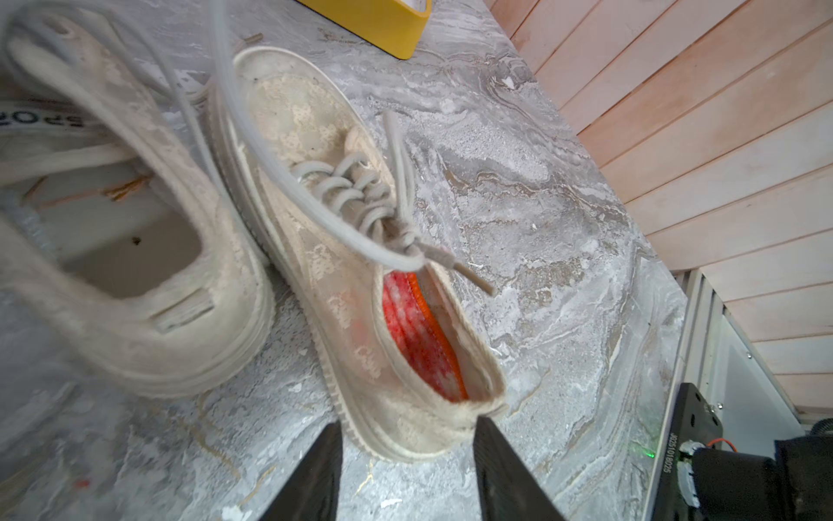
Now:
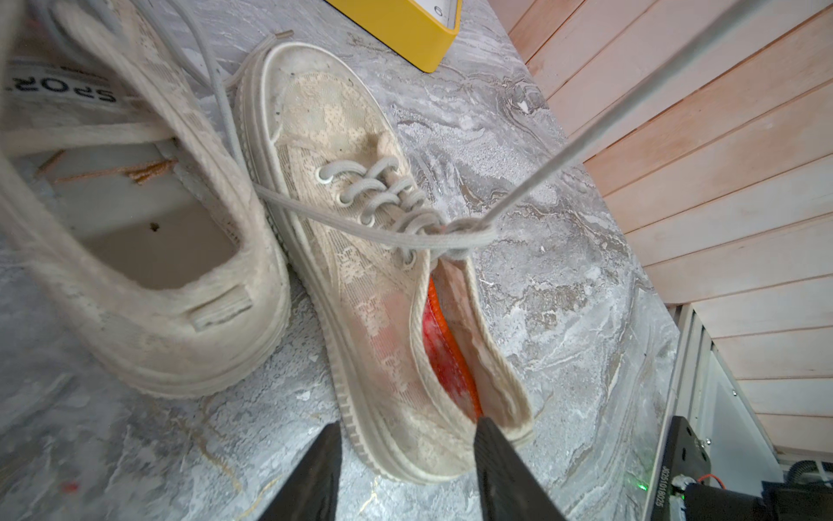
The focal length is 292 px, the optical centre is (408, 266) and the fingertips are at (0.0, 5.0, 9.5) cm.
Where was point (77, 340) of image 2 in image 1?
[73, 351]
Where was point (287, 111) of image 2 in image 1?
[254, 116]
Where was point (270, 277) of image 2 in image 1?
[243, 278]
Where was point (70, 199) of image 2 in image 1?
[55, 222]
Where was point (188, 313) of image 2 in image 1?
[152, 318]
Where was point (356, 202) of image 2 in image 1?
[324, 201]
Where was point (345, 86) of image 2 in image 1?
[311, 85]
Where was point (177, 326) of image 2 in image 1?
[146, 331]
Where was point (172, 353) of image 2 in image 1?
[155, 356]
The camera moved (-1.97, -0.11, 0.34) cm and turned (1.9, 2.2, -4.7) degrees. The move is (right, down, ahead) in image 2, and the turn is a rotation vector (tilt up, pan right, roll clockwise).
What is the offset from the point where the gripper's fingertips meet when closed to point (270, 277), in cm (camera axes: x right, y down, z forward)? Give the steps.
Same point in image 1: (243, 278)
Lens distortion: small
Corrected for the turn = (243, 278) rotated by (-1.9, -2.2, 4.7) degrees = (227, 274)
Parallax in x = 227 − 270 = -43 px
Pixels from centre = 227 − 408 = -181 px
Depth = (focal length × move right − pixels from centre × move ahead) / parallax = (292 × (-1.97) − (-181) × 0.34) / (-43) = (-575.24 − (-61.54)) / (-43) = -513.7 / (-43) = 11.9 cm
Right of the camera = (x − centre x) × depth / focal length = (270 − 408) × 11.9 / 292 = -5.6 cm
Down from the camera = (y − centre y) × depth / focal length = (277 − 266) × 11.9 / 292 = 0.4 cm
From the fingertips = (right, down, depth) − fingertips = (-5.6, 0.4, 11.9) − (0.0, 5.0, 9.5) = (-5.6, -4.6, 2.4) cm
Between the fingers? no
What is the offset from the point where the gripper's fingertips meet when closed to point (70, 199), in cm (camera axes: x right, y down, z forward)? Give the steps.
Same point in image 1: (55, 222)
Lens distortion: small
Corrected for the turn = (55, 222) rotated by (-1.9, -2.2, 4.7) degrees = (33, 200)
Parallax in x = 33 − 70 = -37 px
Pixels from centre = 33 − 408 = -375 px
Depth = (focal length × move right − pixels from centre × move ahead) / parallax = (292 × (-1.97) − (-375) × 0.34) / (-37) = (-575.24 − (-127.5)) / (-37) = -447.74 / (-37) = 12.1 cm
Right of the camera ≈ -14.1 cm
Down from the camera ≈ -2.6 cm
From the fingertips = (right, down, depth) − fingertips = (-14.1, -2.6, 12.1) − (0.0, 5.0, 9.5) = (-14.1, -7.6, 2.6) cm
Between the fingers? no
